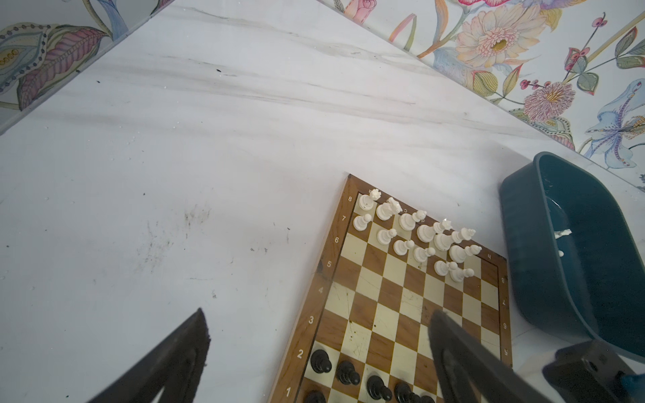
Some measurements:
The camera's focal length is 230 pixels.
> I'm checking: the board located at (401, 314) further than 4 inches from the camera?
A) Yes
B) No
A
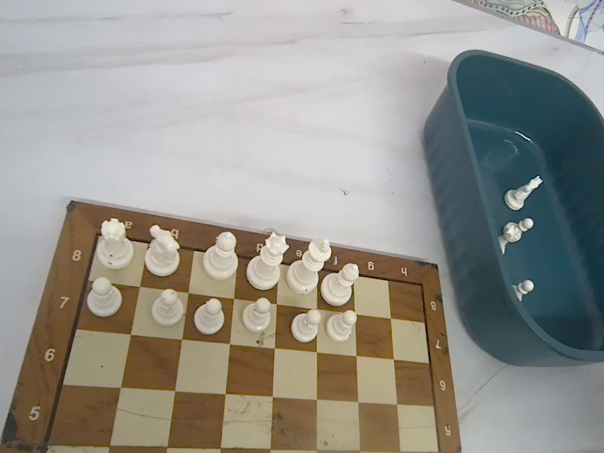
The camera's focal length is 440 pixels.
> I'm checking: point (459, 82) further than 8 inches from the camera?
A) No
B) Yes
B
